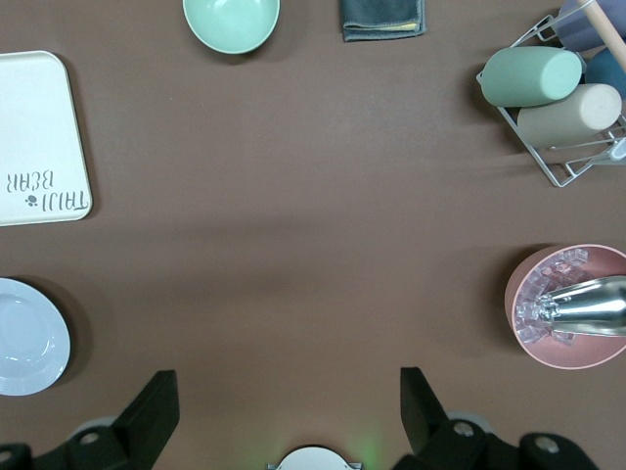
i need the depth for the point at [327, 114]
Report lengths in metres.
approx. 0.599 m
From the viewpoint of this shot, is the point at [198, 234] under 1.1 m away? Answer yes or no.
yes
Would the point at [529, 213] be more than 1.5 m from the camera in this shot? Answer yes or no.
no
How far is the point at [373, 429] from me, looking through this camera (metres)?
approx. 0.707 m
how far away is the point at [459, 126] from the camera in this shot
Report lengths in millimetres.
approx. 597 mm
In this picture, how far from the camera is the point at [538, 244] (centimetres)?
approx. 63.0 cm
